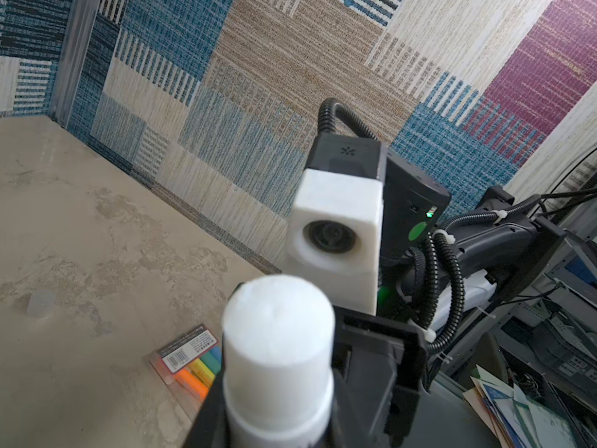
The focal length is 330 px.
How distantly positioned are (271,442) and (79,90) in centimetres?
90.6

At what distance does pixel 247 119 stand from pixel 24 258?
0.439 meters

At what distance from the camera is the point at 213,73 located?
0.655 meters

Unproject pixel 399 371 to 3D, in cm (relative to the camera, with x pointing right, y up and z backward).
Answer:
(5.0, -6.9, -17.2)

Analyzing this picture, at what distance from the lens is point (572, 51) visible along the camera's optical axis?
53.2 centimetres

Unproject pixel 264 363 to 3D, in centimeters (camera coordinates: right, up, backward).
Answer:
(-0.7, -2.4, -6.3)

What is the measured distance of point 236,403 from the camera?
0.233ft

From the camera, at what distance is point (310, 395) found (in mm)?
69

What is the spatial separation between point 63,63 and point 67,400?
68.9 centimetres

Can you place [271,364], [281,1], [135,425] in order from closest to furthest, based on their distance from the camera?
[271,364] < [135,425] < [281,1]

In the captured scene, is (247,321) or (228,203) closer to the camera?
(247,321)

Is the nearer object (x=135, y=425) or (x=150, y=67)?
(x=135, y=425)

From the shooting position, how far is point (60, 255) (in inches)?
18.27

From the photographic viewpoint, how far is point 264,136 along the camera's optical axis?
678mm

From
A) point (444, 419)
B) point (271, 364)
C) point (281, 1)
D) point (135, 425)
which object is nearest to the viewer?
point (271, 364)

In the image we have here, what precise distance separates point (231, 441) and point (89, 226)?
1.872ft

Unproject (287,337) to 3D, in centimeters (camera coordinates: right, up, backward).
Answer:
(-0.3, -2.1, -6.6)

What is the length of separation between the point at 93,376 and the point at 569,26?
814mm

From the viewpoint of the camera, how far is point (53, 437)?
0.316 m

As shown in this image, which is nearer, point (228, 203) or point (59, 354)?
point (59, 354)

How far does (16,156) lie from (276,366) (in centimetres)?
72.3

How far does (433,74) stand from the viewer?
578 millimetres

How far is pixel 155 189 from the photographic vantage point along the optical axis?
0.779 metres
